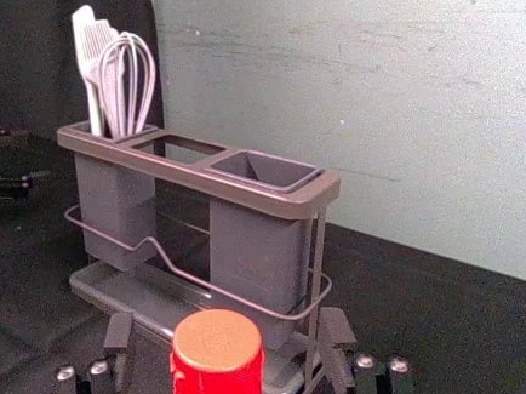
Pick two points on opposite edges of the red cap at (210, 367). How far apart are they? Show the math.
Actual size ≈ 2.9 cm
Edge pixels: (170, 367), (263, 367)
Apparent size = 263 − 170 = 93 px
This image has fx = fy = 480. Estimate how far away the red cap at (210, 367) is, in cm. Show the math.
Distance from the camera = focal length × actual size / apparent size = 480 × 2.9 / 93 = 15.0 cm
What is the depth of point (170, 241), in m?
0.547
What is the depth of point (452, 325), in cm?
40.5
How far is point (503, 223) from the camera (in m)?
0.721
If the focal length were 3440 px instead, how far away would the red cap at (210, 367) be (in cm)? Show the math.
Distance from the camera = focal length × actual size / apparent size = 3440 × 2.9 / 93 = 107.3 cm
